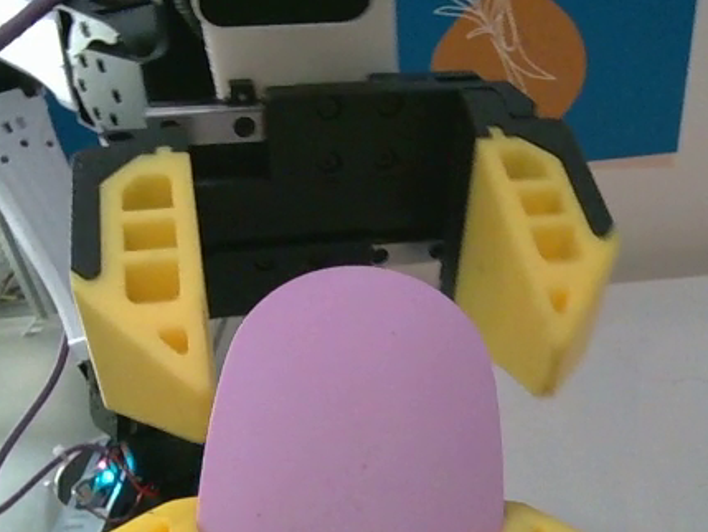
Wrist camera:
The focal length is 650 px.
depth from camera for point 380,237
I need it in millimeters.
191
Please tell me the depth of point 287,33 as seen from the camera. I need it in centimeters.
17.4
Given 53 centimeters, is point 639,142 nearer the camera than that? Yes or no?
no
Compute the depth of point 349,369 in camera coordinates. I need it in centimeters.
8.7
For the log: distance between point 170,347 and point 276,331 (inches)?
1.7
